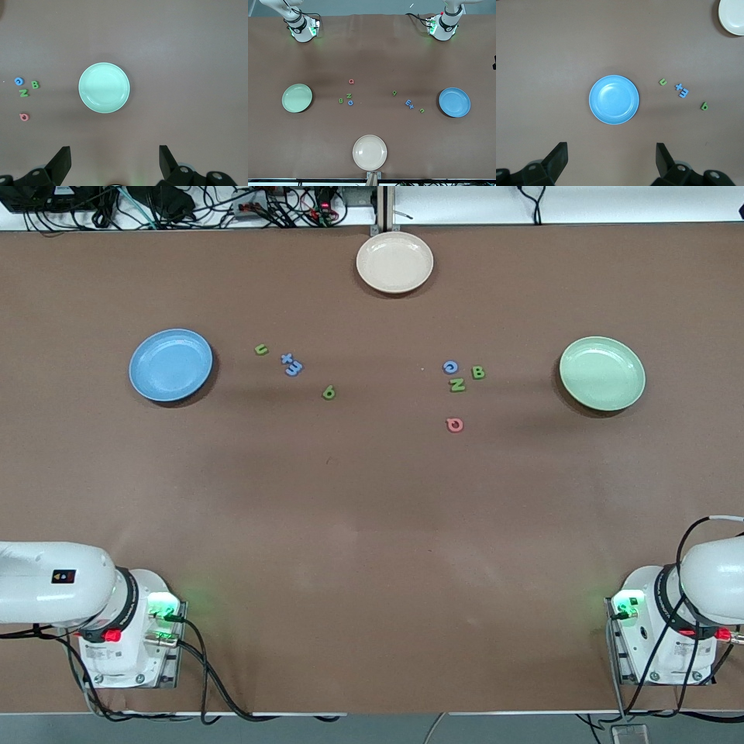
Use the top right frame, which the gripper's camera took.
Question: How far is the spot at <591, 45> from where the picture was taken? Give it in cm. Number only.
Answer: 60.3

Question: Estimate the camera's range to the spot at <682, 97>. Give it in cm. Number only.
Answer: 63.1

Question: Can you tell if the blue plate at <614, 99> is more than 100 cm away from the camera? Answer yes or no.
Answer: No

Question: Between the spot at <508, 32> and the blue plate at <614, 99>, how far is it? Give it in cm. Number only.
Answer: 49.7

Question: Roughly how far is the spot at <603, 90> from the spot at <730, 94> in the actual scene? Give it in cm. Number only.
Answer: 54.5

